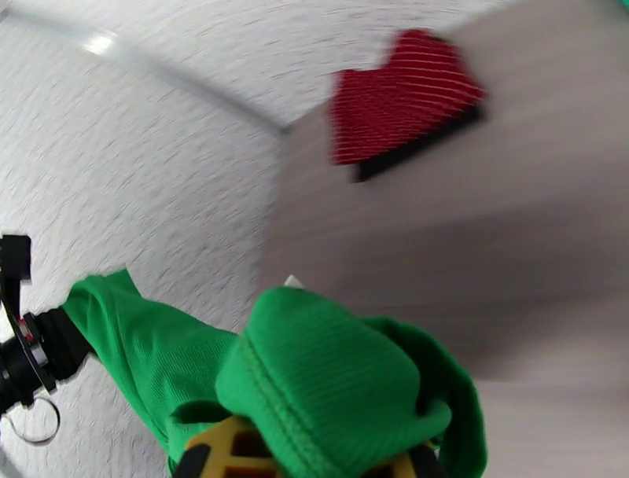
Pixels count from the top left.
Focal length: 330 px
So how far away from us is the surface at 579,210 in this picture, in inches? 9.1 in.
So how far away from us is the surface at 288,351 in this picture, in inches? 2.7 in.
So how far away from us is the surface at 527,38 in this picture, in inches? 12.2 in.
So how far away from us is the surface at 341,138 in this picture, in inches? 19.1 in.
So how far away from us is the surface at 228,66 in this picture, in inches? 26.0 in.
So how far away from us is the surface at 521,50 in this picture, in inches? 12.5 in.
